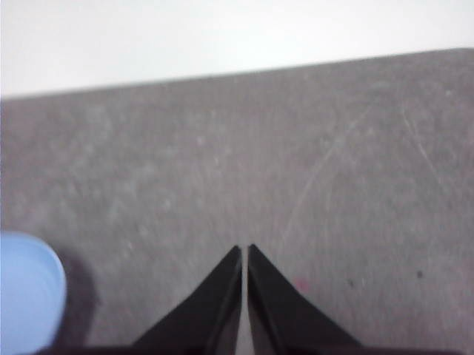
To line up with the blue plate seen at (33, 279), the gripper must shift left.
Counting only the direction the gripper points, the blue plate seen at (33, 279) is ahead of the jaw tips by 4.9 in.
